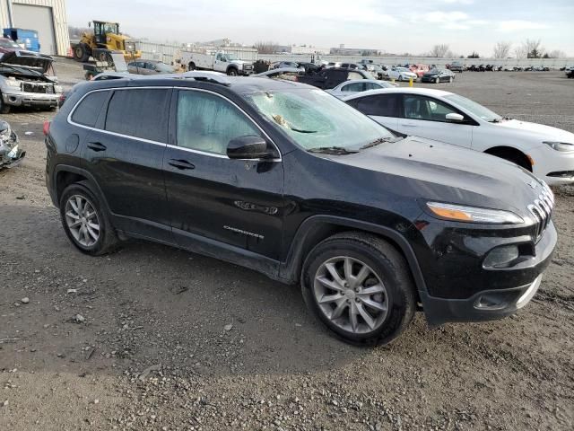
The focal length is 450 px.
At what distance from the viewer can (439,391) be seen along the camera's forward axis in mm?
2770

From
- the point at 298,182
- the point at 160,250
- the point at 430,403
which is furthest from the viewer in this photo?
the point at 160,250

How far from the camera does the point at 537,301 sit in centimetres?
381

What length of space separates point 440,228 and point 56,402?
2.51 m

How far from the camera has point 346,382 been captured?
2.85m

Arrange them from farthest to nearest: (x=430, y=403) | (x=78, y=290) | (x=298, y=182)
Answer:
(x=78, y=290)
(x=298, y=182)
(x=430, y=403)

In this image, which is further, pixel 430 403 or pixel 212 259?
pixel 212 259

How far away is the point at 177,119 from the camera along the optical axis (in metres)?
3.79

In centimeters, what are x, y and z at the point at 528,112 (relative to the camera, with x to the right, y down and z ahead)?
(938, -398, 1745)

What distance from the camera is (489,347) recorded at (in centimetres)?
318

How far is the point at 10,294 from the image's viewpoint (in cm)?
385

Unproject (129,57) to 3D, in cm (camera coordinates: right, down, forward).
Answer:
(-1300, -1300, 3716)

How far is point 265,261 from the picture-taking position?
135 inches

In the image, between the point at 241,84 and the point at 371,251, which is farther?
the point at 241,84

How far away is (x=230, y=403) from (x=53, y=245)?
3.23m

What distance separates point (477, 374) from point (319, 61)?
54.8 metres

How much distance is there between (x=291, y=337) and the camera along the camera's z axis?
3.31 metres

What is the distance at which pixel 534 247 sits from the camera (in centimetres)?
283

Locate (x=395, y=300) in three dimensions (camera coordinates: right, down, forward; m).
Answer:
(0.70, 0.55, 2.90)

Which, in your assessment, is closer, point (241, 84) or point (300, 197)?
point (300, 197)

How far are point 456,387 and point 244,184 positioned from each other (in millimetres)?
1972

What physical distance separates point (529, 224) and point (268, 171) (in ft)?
5.74

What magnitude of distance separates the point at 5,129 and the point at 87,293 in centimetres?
498
